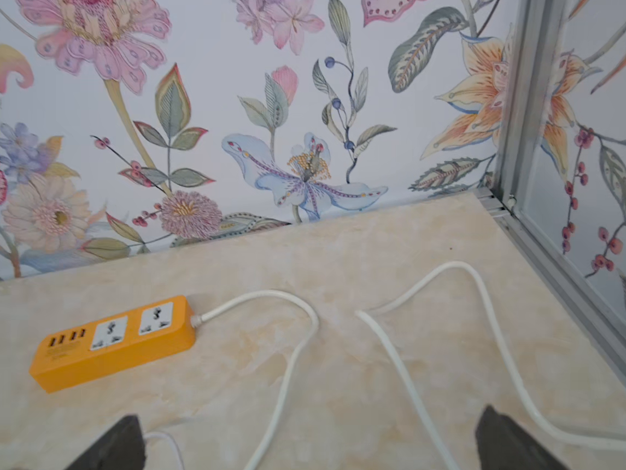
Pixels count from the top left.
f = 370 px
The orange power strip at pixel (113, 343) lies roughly 352 millimeters from the fingertips.
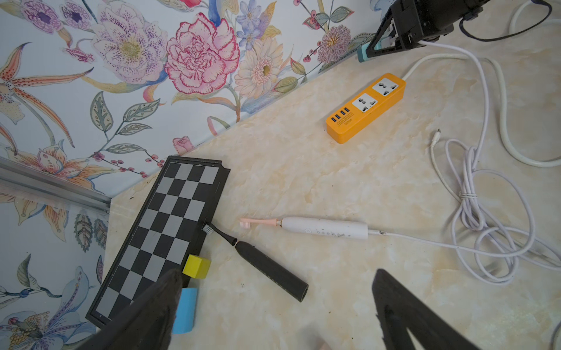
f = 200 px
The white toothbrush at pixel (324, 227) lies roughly 228 millimeters from the fingertips.
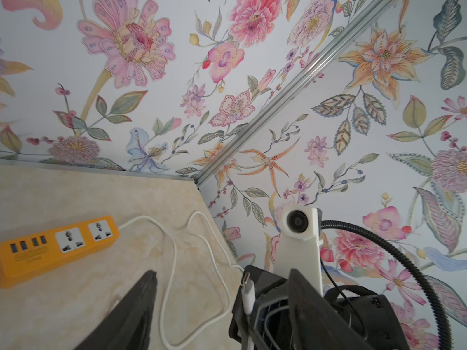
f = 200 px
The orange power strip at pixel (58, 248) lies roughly 328 millimeters from the fingertips.
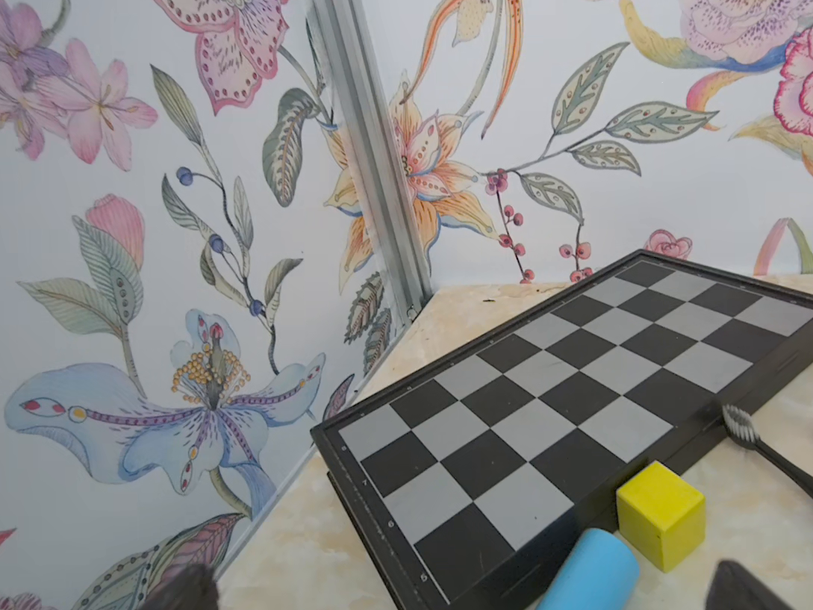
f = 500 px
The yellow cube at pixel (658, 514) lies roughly 166 millimeters from the fingertips.
